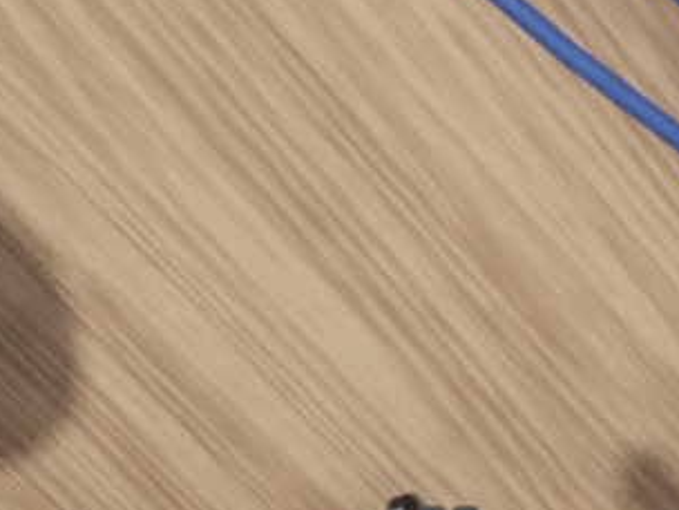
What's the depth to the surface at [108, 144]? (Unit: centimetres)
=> That's 20.2 cm.
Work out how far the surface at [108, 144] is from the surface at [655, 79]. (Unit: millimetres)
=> Roughly 122 mm in a straight line.
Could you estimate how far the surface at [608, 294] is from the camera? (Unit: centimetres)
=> About 18.3 cm from the camera.
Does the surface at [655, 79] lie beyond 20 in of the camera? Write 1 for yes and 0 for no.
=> 0
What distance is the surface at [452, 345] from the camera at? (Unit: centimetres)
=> Maybe 19.6 cm.
